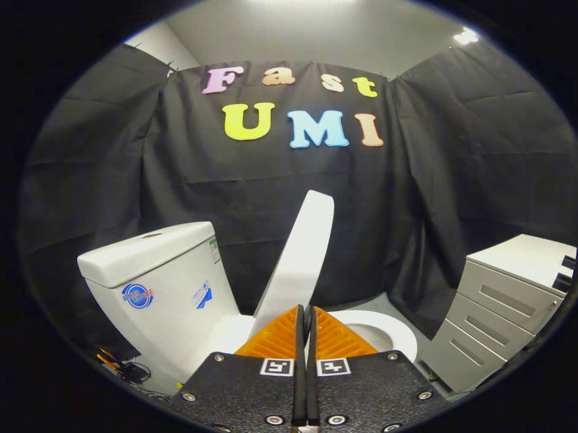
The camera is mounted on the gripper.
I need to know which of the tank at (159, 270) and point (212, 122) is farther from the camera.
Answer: point (212, 122)
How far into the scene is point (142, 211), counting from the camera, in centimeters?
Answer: 85.5 centimeters
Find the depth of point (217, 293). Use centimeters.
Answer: 38.7 centimeters
